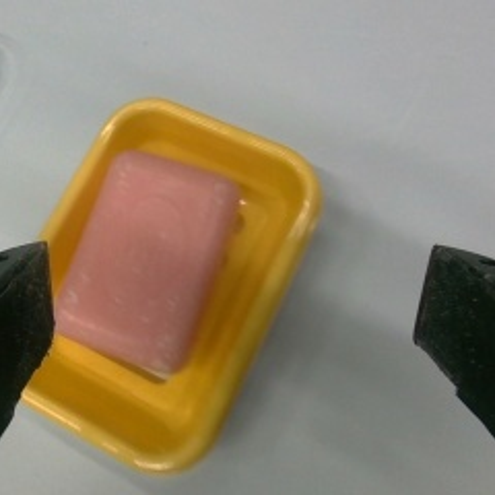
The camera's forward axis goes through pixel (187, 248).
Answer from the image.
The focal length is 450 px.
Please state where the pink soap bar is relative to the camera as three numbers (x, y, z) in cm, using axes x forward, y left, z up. (16.3, 1.4, -0.2)
